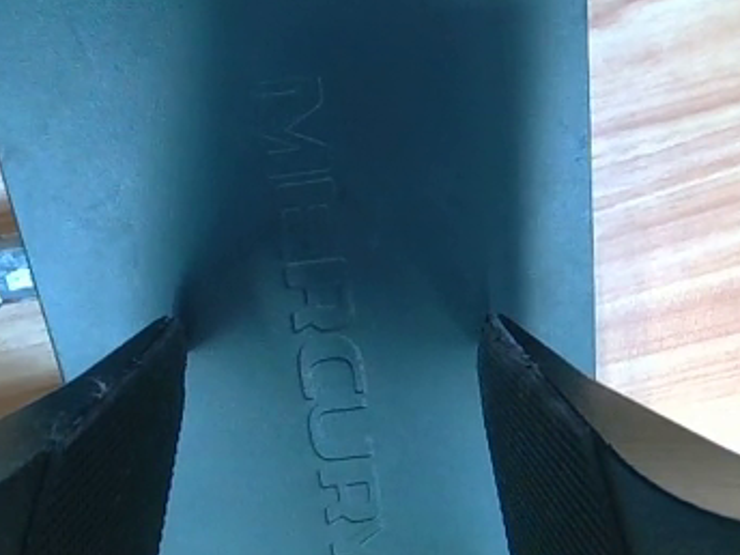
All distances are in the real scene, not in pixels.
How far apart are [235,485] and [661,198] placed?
102 mm

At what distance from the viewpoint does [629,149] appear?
0.543 feet

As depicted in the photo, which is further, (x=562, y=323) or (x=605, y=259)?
(x=605, y=259)

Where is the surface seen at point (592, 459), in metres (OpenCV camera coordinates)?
(0.023, 0.019, 0.090)

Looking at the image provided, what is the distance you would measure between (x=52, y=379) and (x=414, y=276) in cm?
8.7

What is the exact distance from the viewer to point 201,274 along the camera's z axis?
0.145 metres

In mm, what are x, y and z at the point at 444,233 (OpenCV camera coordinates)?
(13, -8, 144)

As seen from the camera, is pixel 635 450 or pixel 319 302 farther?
pixel 319 302

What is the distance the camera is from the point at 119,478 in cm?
10.7

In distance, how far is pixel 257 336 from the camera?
0.150m

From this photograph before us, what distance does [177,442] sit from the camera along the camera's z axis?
145 millimetres

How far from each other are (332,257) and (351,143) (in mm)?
21

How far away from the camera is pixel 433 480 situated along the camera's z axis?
165 millimetres

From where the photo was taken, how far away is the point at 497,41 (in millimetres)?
130

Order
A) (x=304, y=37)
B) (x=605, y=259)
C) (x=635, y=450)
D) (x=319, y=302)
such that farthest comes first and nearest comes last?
(x=605, y=259) > (x=319, y=302) > (x=304, y=37) > (x=635, y=450)

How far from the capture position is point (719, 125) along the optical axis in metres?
0.164

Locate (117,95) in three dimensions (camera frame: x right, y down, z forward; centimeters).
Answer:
(-4.0, -2.9, 13.0)

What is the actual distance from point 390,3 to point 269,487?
0.309 feet

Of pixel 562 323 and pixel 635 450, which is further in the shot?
pixel 562 323

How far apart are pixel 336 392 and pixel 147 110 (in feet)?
0.202

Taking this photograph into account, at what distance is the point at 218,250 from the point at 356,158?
0.094 feet

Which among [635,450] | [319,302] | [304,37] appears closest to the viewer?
[635,450]

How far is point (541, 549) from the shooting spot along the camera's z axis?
4.43 inches
